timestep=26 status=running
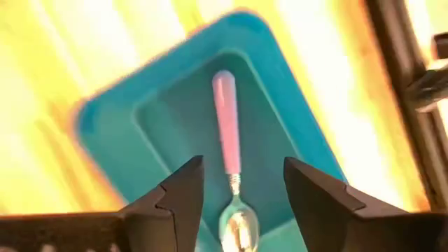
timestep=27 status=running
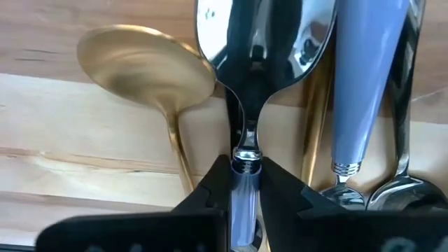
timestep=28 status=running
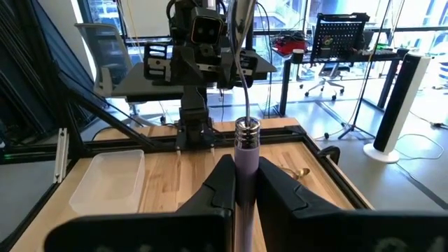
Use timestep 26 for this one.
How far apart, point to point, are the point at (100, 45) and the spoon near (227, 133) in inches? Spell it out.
five inches
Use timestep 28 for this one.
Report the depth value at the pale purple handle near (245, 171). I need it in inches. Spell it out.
four inches
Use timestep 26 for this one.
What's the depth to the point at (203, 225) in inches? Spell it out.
nine inches
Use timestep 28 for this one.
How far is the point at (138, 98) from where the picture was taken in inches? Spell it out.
forty-two inches
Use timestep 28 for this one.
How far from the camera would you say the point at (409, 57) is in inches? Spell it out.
sixty-eight inches
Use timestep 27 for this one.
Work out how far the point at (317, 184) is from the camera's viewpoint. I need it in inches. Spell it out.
four inches
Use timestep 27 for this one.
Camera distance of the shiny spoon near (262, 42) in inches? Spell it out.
three inches
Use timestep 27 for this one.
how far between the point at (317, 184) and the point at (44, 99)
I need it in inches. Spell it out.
five inches
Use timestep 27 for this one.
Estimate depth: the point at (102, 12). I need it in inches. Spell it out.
three inches
